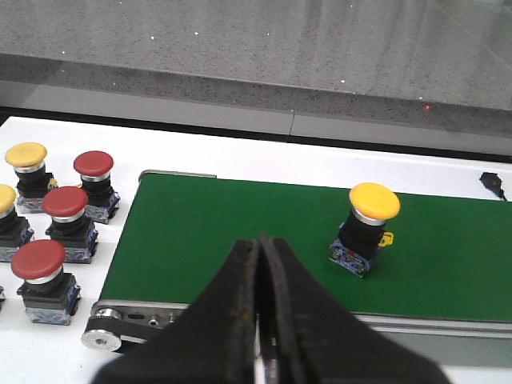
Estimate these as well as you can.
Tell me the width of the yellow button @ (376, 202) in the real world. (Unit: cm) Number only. 3.8
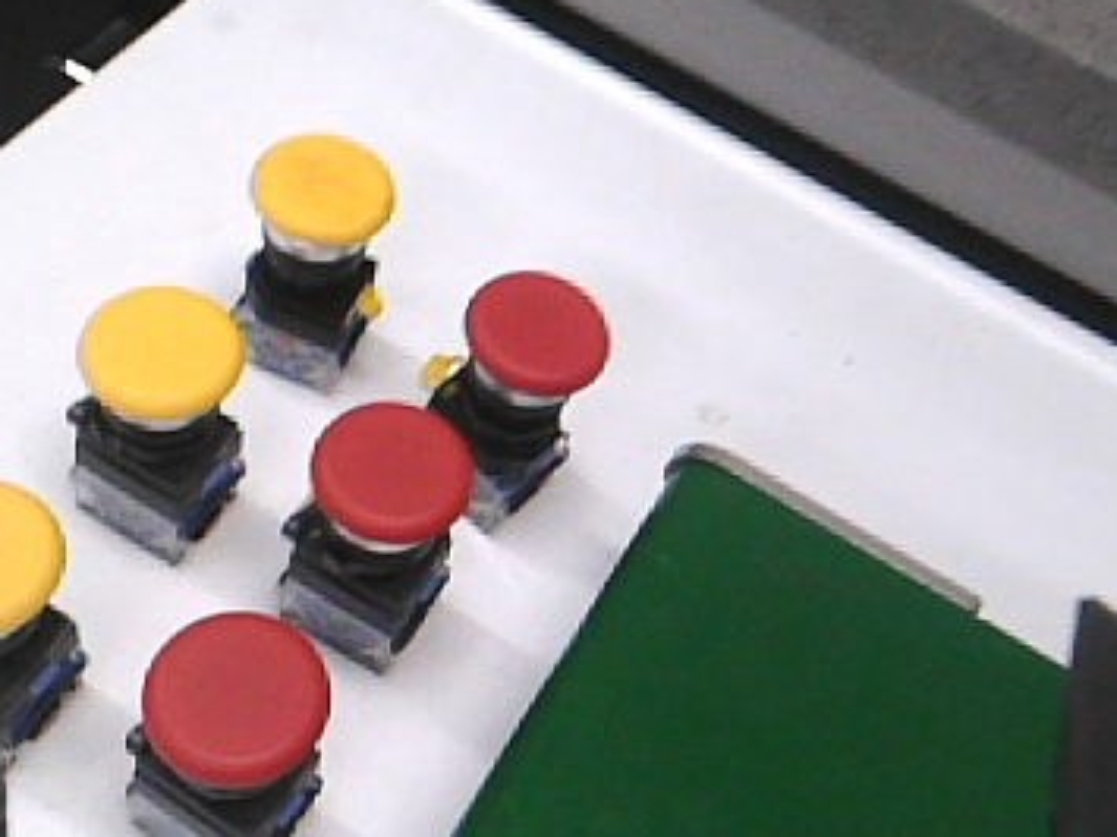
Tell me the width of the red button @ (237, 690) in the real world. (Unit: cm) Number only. 3.7
